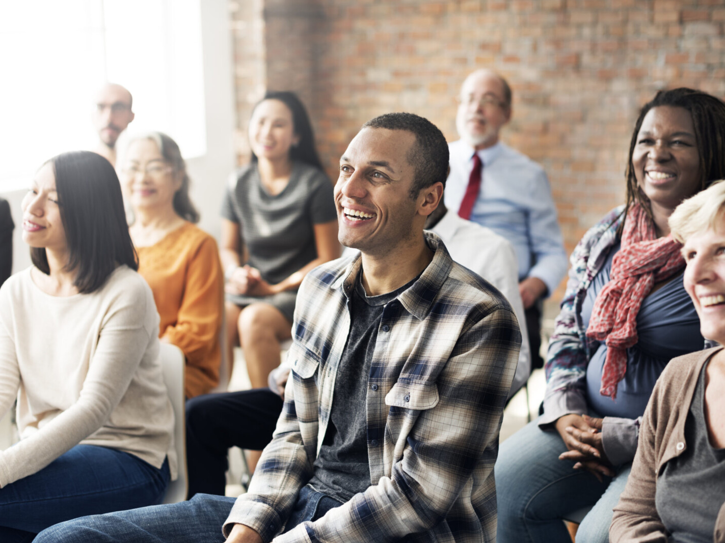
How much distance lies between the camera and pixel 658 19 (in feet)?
15.0

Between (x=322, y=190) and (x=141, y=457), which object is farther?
(x=322, y=190)

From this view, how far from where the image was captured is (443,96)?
5053mm

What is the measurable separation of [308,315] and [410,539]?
53 cm

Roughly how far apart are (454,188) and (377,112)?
1.95 m

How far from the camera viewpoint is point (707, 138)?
1.90 meters

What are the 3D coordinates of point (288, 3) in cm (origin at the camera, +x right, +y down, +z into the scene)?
(-50, -180, 502)

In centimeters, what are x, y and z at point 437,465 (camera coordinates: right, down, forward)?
(14, 35, 136)

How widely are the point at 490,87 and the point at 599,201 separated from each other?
5.39 ft

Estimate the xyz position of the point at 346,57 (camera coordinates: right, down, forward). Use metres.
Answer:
(-0.11, -1.50, 5.26)

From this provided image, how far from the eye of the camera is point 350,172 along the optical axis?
61.1 inches

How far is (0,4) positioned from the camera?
329 centimetres

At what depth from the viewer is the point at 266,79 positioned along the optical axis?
4.87m

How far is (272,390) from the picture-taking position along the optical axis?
2.24 metres

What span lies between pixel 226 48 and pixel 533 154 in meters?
2.10

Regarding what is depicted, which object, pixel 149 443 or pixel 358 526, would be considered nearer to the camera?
pixel 358 526

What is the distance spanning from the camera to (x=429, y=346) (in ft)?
4.67

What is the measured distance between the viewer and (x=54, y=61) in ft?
11.9

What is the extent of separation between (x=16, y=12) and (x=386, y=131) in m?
2.64

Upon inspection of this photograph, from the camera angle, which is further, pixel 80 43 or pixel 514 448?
pixel 80 43

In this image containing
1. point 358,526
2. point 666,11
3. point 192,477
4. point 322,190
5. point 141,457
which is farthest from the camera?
point 666,11

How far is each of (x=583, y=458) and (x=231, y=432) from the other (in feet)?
3.31

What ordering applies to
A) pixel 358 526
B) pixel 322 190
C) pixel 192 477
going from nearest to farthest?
pixel 358 526, pixel 192 477, pixel 322 190
